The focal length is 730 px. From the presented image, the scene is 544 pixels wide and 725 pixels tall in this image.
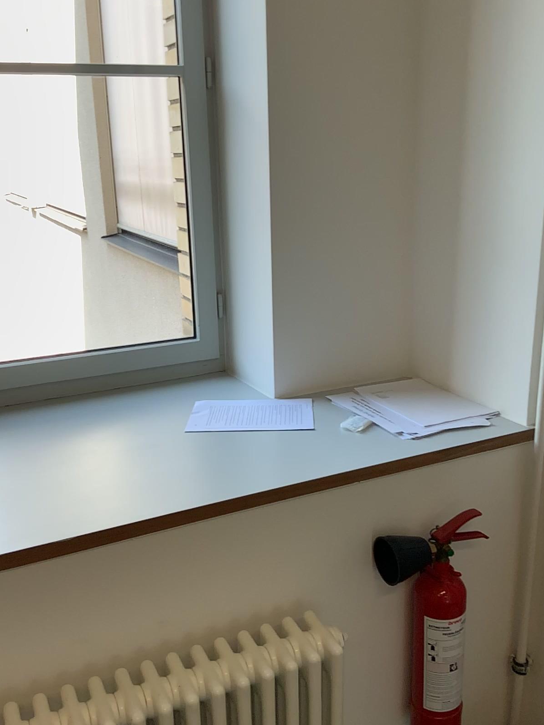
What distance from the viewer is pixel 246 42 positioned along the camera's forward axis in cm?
171

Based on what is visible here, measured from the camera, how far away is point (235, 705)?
1254mm

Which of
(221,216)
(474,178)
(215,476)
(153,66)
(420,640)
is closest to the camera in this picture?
(215,476)

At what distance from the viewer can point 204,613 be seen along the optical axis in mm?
1374

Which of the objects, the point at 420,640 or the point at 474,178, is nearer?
the point at 420,640

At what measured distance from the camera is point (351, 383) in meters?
1.93

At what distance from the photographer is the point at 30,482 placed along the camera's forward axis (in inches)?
55.3

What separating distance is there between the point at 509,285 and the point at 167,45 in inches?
46.8

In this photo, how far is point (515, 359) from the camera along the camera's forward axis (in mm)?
1621

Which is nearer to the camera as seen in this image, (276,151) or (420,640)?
(420,640)

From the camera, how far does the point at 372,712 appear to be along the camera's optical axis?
1646 mm

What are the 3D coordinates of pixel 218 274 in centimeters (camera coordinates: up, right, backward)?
(25, -15, -206)

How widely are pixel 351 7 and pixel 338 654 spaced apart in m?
1.41

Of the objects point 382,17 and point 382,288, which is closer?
point 382,17

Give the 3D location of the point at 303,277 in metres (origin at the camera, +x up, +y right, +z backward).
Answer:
(0.21, 0.08, -1.81)

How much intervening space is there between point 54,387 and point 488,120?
1234 mm

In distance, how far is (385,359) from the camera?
1.98 m

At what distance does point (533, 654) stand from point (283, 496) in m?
0.83

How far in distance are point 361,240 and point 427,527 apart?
0.73 meters

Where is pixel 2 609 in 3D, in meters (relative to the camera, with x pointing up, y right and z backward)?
(-0.41, -0.44, -1.20)

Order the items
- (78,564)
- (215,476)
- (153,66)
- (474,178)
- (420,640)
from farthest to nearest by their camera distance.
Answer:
(153,66) → (474,178) → (420,640) → (215,476) → (78,564)

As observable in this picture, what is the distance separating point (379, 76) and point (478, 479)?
3.22 ft

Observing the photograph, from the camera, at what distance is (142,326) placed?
167 inches
